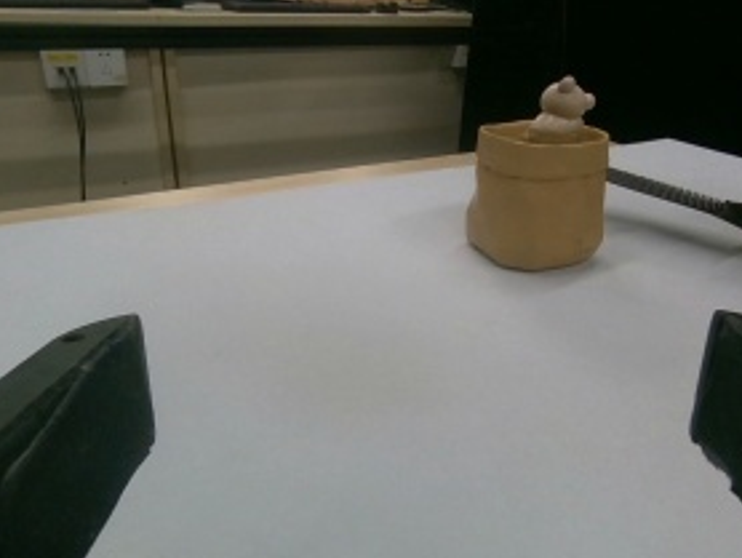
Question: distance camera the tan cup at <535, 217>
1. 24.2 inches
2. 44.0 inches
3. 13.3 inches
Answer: 3

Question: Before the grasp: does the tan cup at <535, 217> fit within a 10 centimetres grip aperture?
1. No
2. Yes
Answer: 2

